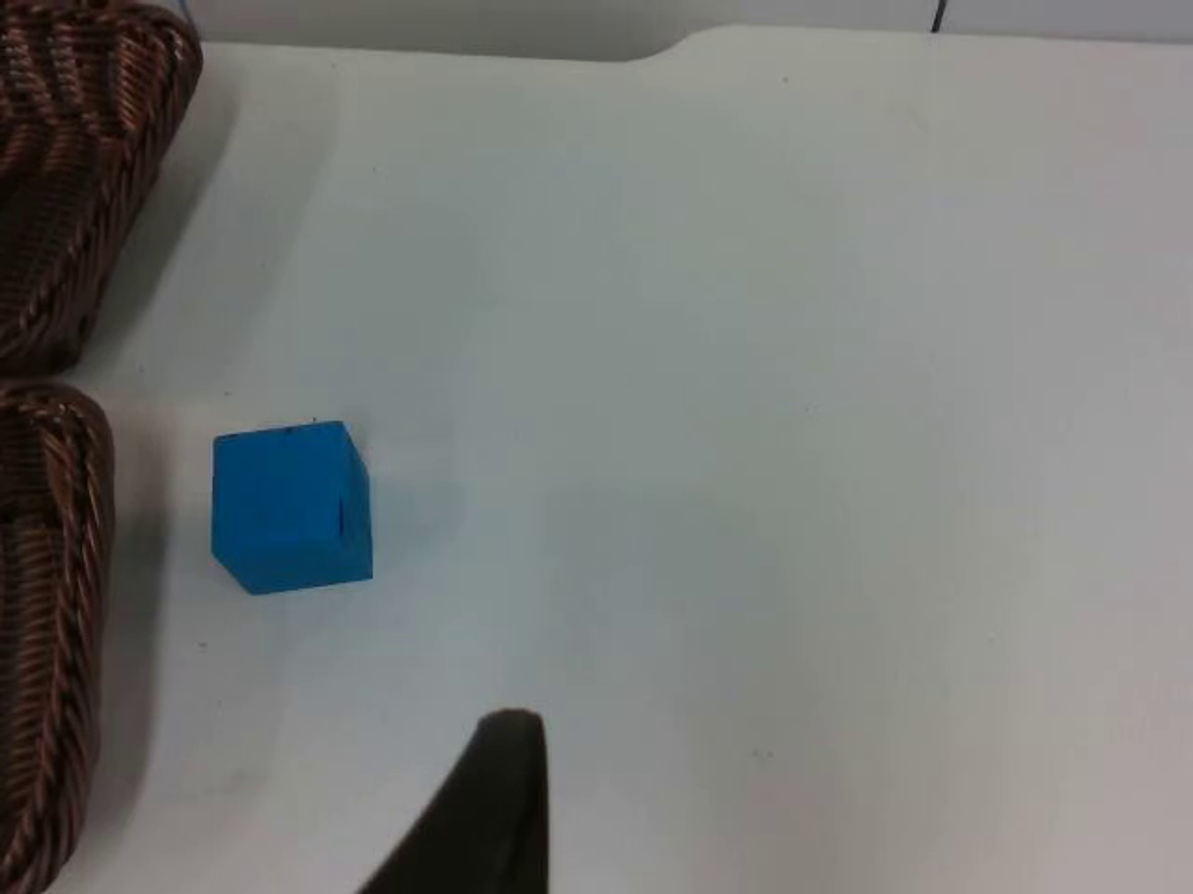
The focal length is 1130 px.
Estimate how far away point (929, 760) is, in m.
0.422
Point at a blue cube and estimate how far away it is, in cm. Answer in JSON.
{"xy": [291, 507], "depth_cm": 42.3}
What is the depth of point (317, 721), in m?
0.439
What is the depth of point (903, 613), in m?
0.447
